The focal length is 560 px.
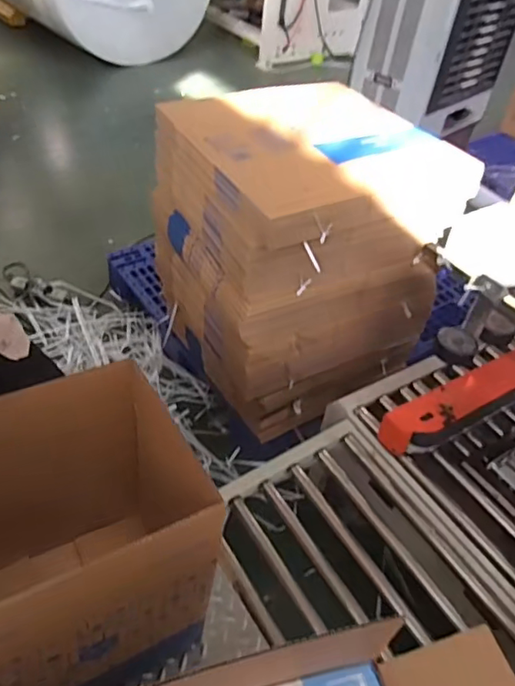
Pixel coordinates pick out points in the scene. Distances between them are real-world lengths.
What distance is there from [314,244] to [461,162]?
1.477ft

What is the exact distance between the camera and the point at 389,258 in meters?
1.337

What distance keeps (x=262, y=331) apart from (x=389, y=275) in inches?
13.70

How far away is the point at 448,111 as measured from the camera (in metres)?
2.420

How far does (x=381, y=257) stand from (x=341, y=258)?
11.3 cm

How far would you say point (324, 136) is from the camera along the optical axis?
1497 mm

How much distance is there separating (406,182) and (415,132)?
0.393 ft

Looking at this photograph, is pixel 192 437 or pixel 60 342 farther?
pixel 60 342

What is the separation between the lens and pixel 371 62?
2.292 meters

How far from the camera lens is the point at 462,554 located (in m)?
1.119

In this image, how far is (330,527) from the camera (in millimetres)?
1157

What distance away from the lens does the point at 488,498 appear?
1.195m

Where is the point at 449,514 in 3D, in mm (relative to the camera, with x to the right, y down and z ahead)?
(390, 348, 1168)

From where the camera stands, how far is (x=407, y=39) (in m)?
2.156

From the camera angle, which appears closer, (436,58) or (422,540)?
(422,540)

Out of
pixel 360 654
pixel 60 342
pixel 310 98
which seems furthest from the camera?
pixel 60 342

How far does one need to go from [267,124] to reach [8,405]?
891mm

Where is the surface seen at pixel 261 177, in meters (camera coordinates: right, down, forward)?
(0.007, -0.345, 1.149)

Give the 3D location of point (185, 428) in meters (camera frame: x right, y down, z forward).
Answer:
(-0.236, 0.277, 1.812)

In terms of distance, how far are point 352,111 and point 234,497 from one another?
1.102 m

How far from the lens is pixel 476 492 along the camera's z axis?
3.960 feet

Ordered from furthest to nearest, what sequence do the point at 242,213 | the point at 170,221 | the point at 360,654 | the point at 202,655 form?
1. the point at 170,221
2. the point at 242,213
3. the point at 202,655
4. the point at 360,654

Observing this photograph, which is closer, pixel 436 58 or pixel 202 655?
pixel 202 655
